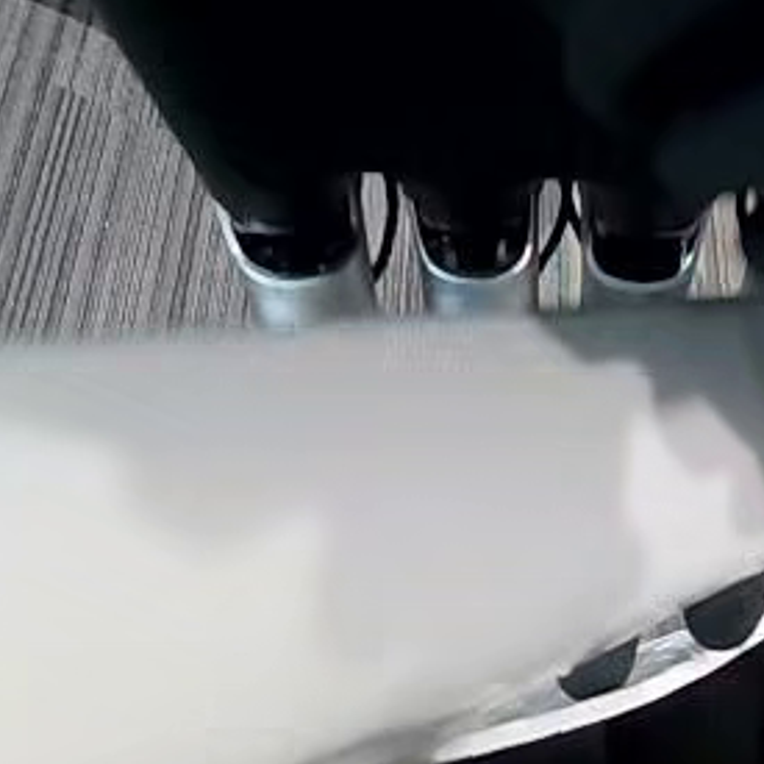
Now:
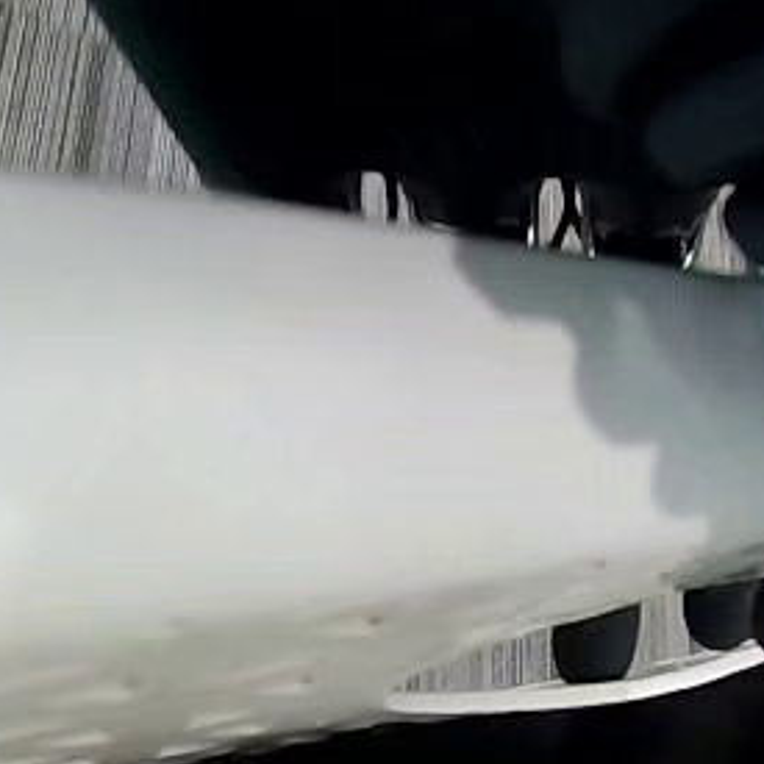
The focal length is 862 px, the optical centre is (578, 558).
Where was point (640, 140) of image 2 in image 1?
on the gripper
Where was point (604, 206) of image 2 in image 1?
on the gripper
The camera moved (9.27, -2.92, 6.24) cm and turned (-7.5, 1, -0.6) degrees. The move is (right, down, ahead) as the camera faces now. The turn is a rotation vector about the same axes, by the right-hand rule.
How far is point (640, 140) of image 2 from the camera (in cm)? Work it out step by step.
Match in image 1: it moves with the camera, so can't triangulate
Estimated depth ≈ 6.7 cm
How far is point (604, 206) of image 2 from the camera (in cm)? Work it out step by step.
Match in image 1: it moves with the camera, so can't triangulate
Estimated depth ≈ 8.8 cm
